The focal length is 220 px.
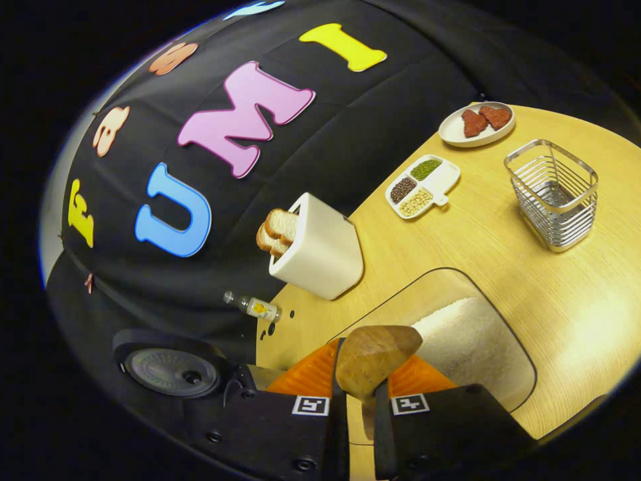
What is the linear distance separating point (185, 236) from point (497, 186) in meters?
0.847

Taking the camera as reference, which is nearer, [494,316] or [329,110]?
[494,316]

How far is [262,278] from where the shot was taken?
0.764 metres

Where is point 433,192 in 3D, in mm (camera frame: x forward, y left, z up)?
(346, -204, 103)

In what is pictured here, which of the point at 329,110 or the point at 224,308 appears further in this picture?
the point at 224,308

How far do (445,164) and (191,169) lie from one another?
0.687 metres

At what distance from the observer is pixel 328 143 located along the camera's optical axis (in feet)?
1.880

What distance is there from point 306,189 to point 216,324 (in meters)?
0.773

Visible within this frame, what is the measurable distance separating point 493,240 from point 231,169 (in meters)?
0.658

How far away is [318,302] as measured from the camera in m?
0.503

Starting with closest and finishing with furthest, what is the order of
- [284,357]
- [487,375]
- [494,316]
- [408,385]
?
[408,385] < [487,375] < [494,316] < [284,357]

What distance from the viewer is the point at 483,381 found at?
12.7cm

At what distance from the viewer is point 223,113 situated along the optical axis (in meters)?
0.478

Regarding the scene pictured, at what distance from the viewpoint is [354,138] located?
1.877 feet

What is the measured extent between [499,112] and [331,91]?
46.0cm

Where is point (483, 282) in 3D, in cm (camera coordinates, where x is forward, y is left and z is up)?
(20.4, -19.8, -5.9)

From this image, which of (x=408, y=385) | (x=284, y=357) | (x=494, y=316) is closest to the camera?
(x=408, y=385)

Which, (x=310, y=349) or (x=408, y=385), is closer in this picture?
(x=408, y=385)

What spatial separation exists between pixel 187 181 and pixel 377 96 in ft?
2.143

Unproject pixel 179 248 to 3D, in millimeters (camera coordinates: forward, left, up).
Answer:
(643, 511, -26)

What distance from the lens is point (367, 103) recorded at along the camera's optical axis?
1.692 feet

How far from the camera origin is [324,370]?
90mm

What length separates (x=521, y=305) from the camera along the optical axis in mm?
145
